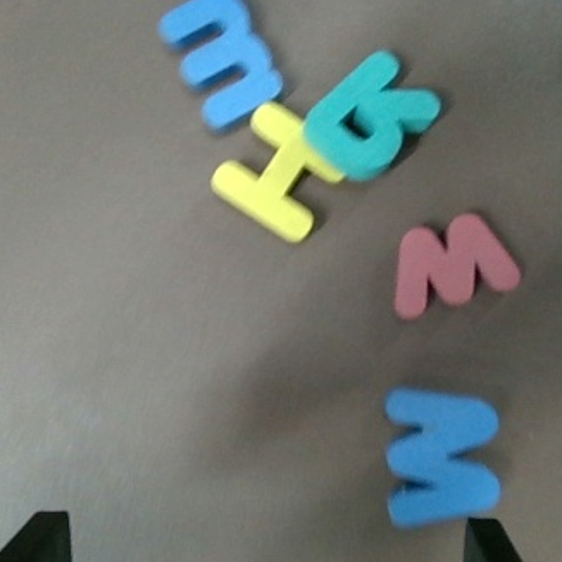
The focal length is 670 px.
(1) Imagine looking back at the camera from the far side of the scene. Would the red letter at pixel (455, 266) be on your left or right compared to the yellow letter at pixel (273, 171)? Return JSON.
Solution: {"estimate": "left"}
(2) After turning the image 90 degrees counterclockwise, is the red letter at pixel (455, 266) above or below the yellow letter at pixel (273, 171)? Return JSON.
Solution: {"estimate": "above"}
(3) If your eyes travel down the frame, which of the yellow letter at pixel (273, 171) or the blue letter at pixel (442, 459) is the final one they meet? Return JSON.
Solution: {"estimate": "the blue letter"}
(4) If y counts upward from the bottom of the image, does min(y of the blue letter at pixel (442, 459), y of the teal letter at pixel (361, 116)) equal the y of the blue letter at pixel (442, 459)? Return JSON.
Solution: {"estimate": "yes"}
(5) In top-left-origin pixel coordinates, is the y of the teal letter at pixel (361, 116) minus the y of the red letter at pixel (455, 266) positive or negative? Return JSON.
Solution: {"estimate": "negative"}
